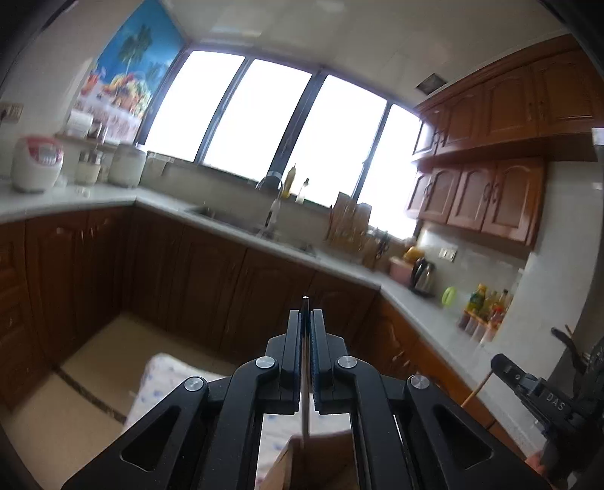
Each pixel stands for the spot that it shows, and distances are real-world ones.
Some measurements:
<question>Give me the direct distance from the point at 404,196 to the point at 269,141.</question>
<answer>3.9 ft</answer>
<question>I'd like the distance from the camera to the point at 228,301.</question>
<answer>3.7 ft</answer>
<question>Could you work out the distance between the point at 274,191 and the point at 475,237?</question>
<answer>4.4 ft</answer>
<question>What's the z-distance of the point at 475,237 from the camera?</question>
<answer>3.6 ft</answer>
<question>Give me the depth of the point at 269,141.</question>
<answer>5.4 ft</answer>
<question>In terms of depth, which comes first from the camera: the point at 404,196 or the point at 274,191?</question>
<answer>The point at 274,191</answer>
